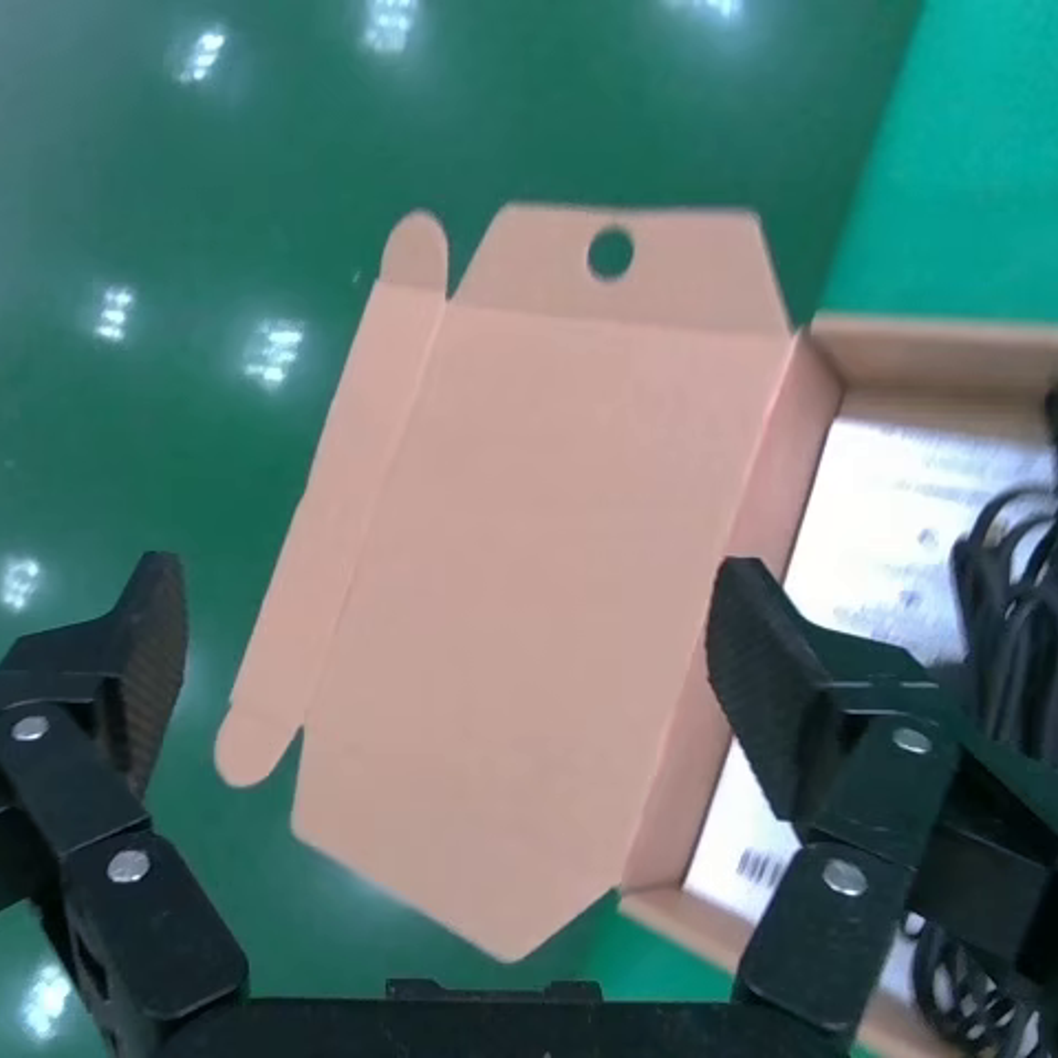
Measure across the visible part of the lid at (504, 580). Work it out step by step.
Actual span ≈ 35.4 cm
Opposite edges: (396, 895), (632, 210)
Span in pixels = √((632 - 396)² + (895 - 210)²) = 725 px
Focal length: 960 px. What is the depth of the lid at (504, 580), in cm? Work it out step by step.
Depth = focal length × actual span / span in pixels = 960 × 35.4 / 725 = 46.9 cm
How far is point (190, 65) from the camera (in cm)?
76.5
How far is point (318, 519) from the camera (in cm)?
55.0
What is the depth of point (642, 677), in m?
0.405
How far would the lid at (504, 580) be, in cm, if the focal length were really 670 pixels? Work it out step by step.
Depth = focal length × actual span / span in pixels = 670 × 35.4 / 725 = 32.7 cm
